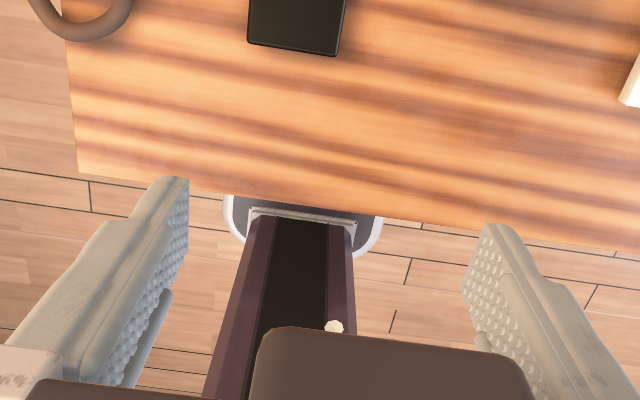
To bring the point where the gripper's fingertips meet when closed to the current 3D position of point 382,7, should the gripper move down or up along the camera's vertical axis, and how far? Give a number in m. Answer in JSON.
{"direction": "up", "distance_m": 0.197}

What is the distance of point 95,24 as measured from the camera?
0.451 meters

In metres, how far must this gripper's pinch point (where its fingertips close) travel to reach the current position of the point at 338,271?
0.839

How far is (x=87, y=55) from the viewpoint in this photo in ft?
1.589

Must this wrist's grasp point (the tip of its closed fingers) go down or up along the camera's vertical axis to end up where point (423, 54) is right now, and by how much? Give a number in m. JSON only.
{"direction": "up", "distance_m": 0.158}

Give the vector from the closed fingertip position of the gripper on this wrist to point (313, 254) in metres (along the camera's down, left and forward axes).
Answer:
(0.106, 0.018, 0.866)

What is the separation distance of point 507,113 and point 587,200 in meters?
0.153

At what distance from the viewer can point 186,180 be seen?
5.77 inches

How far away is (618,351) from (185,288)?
1.537 m

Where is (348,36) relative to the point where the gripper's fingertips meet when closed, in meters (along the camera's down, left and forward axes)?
(-0.174, -0.024, 0.311)

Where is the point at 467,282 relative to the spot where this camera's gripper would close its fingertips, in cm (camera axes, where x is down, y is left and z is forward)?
(1.6, -4.5, 0.1)

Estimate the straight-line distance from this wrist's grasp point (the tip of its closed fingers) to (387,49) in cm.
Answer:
36.1

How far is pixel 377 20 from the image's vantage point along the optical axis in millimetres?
461

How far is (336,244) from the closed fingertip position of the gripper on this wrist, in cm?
91.9

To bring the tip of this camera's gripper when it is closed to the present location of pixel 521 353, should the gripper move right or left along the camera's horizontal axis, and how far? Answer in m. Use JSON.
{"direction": "right", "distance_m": 0.046}

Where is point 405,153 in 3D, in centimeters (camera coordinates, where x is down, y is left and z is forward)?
(-5.2, -9.5, 52.8)

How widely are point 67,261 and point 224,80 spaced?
1324mm

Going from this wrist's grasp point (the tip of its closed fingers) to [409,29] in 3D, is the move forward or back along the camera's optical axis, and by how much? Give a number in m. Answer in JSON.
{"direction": "forward", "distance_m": 0.307}

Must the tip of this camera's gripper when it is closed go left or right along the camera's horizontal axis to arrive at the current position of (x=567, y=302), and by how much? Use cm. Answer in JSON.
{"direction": "right", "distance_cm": 5.9}

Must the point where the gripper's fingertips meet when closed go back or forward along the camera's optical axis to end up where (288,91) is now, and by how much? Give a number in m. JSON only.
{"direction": "forward", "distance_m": 0.339}
